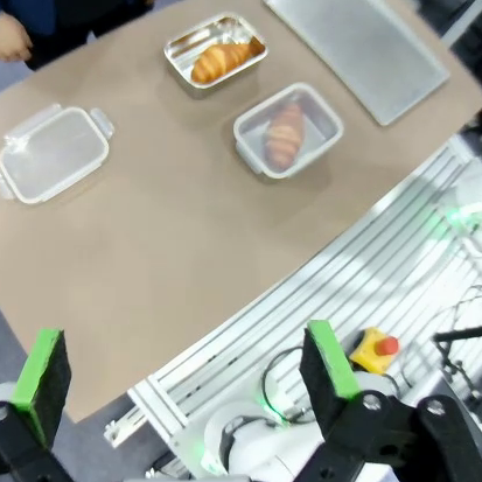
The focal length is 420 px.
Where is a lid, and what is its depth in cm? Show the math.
Position in the image: (54, 149)
Edge pixels: (0, 185), (103, 117)
Size in pixels = √((103 − 0)² + (185 − 117)²) = 123 px
Actual size ≈ 22.6 cm
Distance = focal length × actual size / size in pixels = 420 × 22.6 / 123 = 77.2 cm
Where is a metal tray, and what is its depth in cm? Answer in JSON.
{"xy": [217, 49], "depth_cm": 77.1}
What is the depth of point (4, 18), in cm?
68.3
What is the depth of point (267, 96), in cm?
80.8
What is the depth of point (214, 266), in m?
0.704
